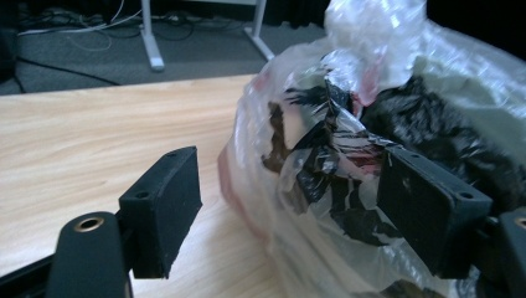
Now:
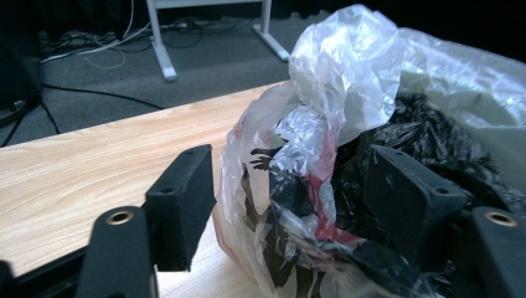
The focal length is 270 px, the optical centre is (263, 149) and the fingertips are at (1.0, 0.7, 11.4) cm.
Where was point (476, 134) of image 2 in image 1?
[465, 112]
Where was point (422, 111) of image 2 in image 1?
[420, 89]
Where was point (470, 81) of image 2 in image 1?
[462, 66]
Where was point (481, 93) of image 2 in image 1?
[470, 78]
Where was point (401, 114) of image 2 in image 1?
[401, 91]
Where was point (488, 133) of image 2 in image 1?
[473, 111]
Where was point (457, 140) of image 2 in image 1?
[448, 116]
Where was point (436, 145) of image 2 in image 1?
[430, 119]
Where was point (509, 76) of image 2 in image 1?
[496, 64]
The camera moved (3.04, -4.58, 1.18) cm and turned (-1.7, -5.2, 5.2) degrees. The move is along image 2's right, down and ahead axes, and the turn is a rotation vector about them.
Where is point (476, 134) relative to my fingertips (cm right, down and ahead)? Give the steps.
Match in image 1: (465, 112)
Lens distortion: small
Without the rotation = (465, 112) rotated by (1.7, 5.2, -5.2) degrees = (502, 80)
Shift in y = 80 − 134 = -54 px
Pixels from centre = 80 − 149 = -69 px
Depth = (focal length × move down − pixels from centre × move ahead) / shift = (270 × (-4.58) − (-69) × 1.18) / (-54) = (-1236.6 − (-81.42)) / (-54) = -1155.18 / (-54) = 21.4 cm
Right of the camera ≈ 17.1 cm
Down from the camera ≈ -1.2 cm
From the fingertips = (right, down, depth) − fingertips = (17.1, -1.2, 21.4) − (1.0, 0.7, 11.4) = (16.1, -1.9, 10.0) cm
Is that point where the fingertips would close? no
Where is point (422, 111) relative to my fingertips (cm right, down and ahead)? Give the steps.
Match in image 1: (420, 89)
Lens distortion: small
Without the rotation = (420, 89) rotated by (1.7, 5.2, -5.2) degrees = (449, 61)
Shift in y = 61 − 111 = -50 px
Pixels from centre = 61 − 149 = -88 px
Depth = (focal length × move down − pixels from centre × move ahead) / shift = (270 × (-4.58) − (-88) × 1.18) / (-50) = (-1236.6 − (-103.84)) / (-50) = -1132.76 / (-50) = 22.7 cm
Right of the camera = (x − centre x) × depth / focal length = (422 − 263) × 22.7 / 270 = 13.4 cm
Down from the camera = (y − centre y) × depth / focal length = (111 − 149) × 22.7 / 270 = -3.2 cm
From the fingertips = (right, down, depth) − fingertips = (13.4, -3.2, 22.7) − (1.0, 0.7, 11.4) = (12.4, -3.9, 11.3) cm
Is that point where the fingertips would close? no
